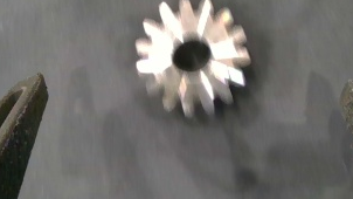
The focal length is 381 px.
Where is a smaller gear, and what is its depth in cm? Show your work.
Location: (192, 58)
Edges: (156, 92), (232, 17)
Size in pixels = sqrt((232 - 156)**2 + (92 - 17)**2) = 107 px
Physical size ~ 3.9 cm
Distance = focal length * physical size / size in pixels = 381 * 3.9 / 107 = 13.9 cm
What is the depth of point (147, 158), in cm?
17.8
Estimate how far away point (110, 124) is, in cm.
17.5
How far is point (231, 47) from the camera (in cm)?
14.0
